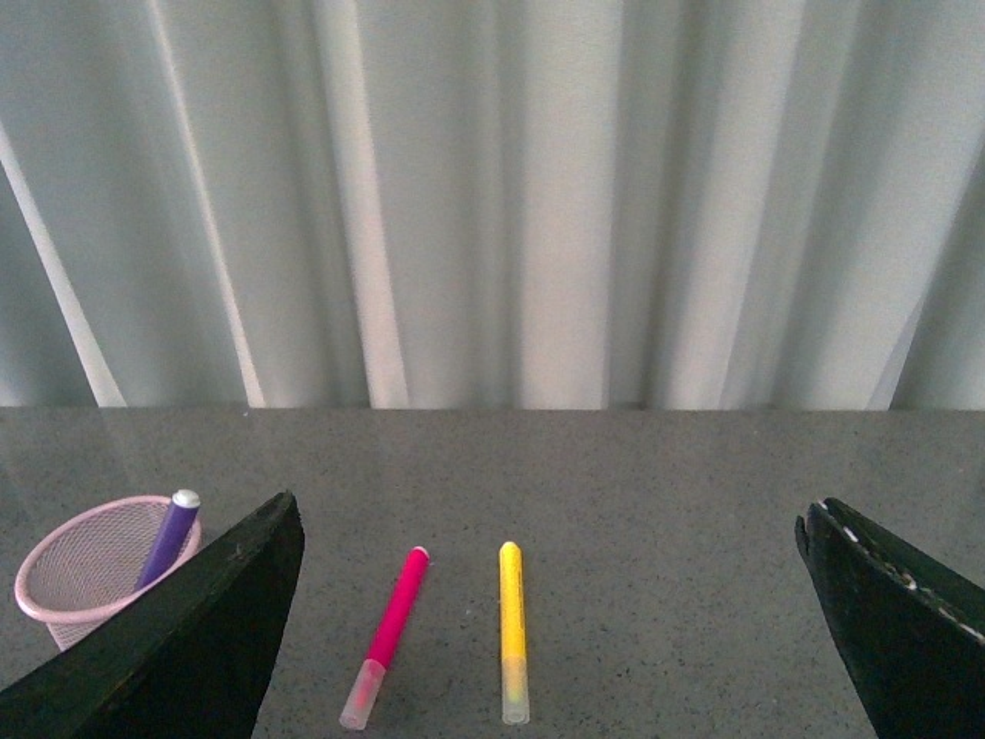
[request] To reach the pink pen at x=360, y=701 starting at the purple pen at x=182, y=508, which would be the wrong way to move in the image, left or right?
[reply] Left.
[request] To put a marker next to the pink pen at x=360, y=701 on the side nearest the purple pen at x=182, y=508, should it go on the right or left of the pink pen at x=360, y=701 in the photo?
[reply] Left.
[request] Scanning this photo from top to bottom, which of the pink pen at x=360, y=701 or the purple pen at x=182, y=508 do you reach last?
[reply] The pink pen.
